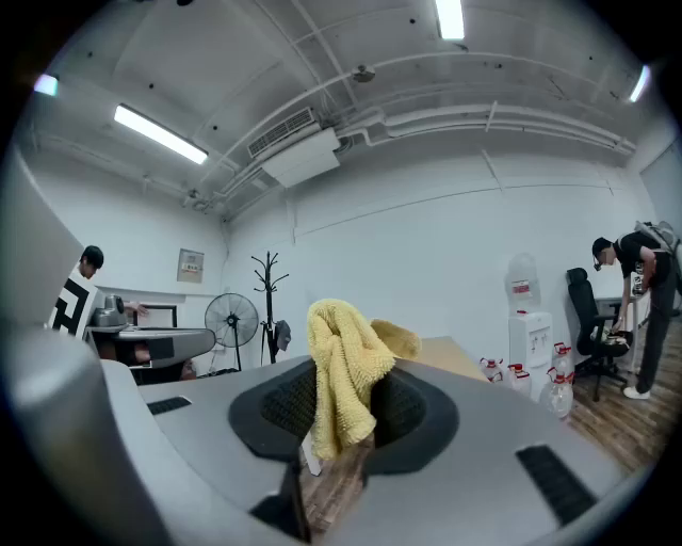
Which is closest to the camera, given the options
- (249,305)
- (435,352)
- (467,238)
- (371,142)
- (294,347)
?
(435,352)

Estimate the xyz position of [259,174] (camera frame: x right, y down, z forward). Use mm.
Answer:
(-1413, -1717, 2284)

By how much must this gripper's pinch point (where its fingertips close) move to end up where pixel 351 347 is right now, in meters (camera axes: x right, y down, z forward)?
(0.011, -0.010, -0.012)

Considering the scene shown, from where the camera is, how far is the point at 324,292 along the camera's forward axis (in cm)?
207.0

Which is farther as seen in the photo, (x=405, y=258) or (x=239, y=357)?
(x=239, y=357)

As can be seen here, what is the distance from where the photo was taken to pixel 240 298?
2.52m

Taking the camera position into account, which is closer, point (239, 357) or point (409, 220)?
point (409, 220)

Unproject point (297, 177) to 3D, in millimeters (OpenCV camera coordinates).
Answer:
(-687, -1484, 2165)

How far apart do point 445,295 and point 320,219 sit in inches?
74.74

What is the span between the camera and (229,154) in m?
1.87

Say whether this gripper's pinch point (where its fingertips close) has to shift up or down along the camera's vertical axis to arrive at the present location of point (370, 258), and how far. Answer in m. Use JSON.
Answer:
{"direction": "up", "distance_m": 0.265}

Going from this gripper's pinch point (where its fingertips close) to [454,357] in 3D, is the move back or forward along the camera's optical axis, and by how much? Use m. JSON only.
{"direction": "forward", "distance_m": 0.710}

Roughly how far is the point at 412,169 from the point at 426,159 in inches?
10.07

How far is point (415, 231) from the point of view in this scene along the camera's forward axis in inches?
67.70

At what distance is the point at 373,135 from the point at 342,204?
1.02 metres

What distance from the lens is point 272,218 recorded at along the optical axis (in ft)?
8.86

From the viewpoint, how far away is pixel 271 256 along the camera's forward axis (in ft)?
8.44

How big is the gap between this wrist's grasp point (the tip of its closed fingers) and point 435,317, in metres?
1.74

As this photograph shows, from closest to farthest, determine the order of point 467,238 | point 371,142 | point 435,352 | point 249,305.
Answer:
point 435,352 → point 467,238 → point 371,142 → point 249,305

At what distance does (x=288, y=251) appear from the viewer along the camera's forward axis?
7.985 feet

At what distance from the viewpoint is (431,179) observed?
171.4 cm

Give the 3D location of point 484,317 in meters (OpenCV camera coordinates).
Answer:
(1.414, 0.408, 1.310)

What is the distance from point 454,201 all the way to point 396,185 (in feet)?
2.43

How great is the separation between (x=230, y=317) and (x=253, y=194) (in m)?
2.37

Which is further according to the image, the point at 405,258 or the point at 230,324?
the point at 230,324

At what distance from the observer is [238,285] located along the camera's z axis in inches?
111.89

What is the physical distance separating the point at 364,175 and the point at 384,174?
0.912ft
